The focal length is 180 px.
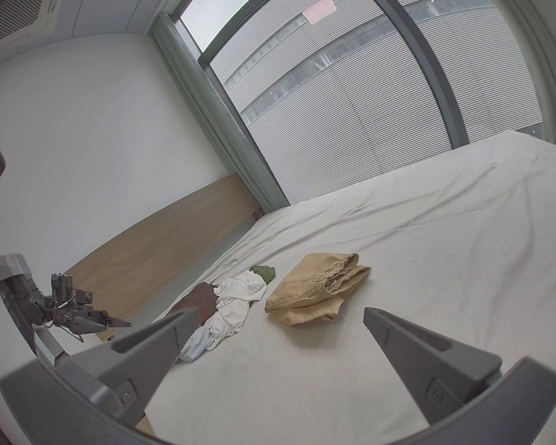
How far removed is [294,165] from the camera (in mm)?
1377

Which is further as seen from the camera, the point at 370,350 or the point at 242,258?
the point at 242,258

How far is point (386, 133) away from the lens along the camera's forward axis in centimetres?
95.0

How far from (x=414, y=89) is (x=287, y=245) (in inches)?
47.25

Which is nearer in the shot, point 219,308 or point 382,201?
point 219,308

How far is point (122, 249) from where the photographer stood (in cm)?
78.9

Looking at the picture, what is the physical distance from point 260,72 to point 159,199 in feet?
3.941

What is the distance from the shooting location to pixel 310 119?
1148 millimetres

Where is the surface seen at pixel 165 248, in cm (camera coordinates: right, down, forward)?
(-68.4, 15.4, 96.4)

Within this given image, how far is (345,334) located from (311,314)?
0.080 metres

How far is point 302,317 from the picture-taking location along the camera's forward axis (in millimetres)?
337

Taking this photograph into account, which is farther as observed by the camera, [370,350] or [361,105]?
[361,105]

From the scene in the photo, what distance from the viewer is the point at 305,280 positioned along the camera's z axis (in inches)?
15.69

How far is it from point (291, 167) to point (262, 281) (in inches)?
40.98

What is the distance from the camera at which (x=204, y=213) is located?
3.999ft

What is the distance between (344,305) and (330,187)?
1.069 meters

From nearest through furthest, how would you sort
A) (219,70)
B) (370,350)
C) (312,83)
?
1. (370,350)
2. (312,83)
3. (219,70)

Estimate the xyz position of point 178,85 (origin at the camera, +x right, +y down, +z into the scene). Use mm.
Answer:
(-942, -1283, 1280)

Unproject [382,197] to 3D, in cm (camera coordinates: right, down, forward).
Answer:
(45.4, -10.8, 70.1)

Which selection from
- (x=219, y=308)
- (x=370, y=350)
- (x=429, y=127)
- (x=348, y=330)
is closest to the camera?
(x=370, y=350)

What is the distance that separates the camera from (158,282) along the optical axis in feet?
2.874

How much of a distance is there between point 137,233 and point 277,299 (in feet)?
3.089

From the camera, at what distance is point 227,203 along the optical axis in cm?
138.4
